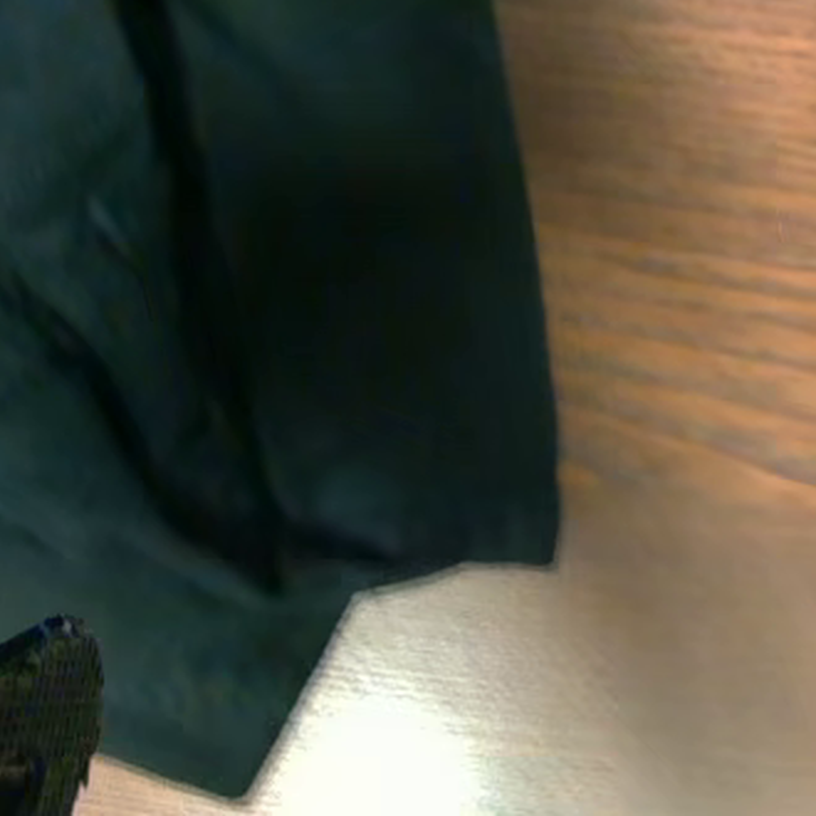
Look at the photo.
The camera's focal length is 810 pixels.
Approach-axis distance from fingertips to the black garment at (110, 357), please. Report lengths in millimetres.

About 89 millimetres along the axis.

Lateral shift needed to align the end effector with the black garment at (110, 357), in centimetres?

Roughly 7.8 centimetres to the left for the black garment at (110, 357).

